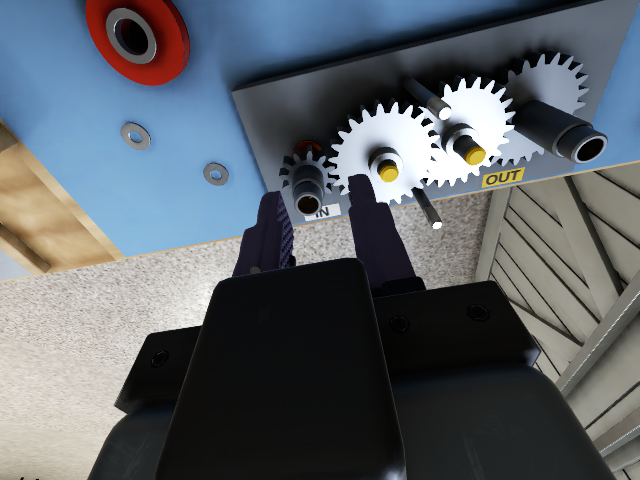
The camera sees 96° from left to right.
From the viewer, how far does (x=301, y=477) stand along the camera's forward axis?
1.27 inches

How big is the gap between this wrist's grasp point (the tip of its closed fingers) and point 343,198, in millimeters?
107

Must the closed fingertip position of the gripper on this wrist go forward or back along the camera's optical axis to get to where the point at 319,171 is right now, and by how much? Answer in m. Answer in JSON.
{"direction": "forward", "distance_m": 0.039}

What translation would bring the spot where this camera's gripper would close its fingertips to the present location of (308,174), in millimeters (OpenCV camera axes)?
(-7, -23, 29)

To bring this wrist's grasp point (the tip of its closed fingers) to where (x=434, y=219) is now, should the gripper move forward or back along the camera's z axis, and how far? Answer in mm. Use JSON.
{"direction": "forward", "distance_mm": 37}

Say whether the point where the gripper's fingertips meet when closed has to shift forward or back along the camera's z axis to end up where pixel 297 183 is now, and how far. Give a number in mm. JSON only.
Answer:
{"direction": "forward", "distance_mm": 26}

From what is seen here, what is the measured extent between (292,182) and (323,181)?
0.021 m

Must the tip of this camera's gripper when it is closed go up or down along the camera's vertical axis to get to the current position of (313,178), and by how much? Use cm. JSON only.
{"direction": "up", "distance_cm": 2.0}

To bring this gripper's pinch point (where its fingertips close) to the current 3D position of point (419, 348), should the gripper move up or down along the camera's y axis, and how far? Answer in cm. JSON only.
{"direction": "down", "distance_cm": 4.3}

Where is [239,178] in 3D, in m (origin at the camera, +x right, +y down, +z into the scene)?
(-0.073, -0.056, 0.261)

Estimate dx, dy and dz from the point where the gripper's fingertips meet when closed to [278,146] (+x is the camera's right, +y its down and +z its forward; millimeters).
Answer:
(-32, -55, 70)

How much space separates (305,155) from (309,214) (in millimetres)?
47

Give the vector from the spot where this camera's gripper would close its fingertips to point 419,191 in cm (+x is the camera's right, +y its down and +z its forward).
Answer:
(7.8, -1.8, 6.5)

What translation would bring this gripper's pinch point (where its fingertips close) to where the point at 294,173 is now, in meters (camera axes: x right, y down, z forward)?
(-0.017, -0.027, 0.040)

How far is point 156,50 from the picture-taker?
0.593ft

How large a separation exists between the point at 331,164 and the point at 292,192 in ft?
0.120

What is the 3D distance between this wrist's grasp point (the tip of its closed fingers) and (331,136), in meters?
0.091

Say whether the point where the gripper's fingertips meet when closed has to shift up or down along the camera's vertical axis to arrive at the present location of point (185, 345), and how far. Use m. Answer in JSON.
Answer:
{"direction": "down", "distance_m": 0.047}

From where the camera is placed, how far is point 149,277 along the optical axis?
60.09 inches

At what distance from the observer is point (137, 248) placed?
0.311 m
